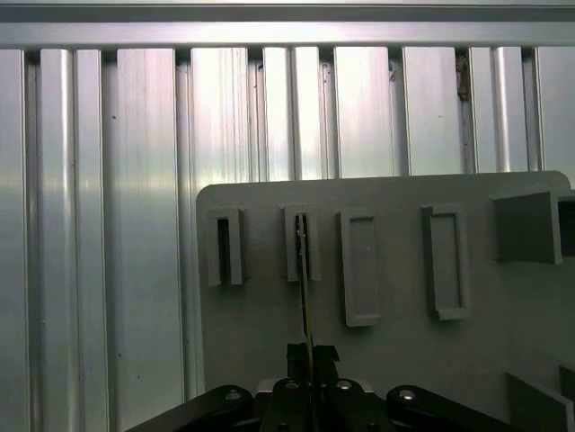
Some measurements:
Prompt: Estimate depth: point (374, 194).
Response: 7.4 in

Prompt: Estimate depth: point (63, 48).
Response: 7.6 in

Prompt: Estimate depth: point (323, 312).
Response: 7.3 in

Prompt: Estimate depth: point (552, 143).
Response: 8.1 in

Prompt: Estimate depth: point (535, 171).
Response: 8.1 in

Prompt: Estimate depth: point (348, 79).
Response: 7.8 in

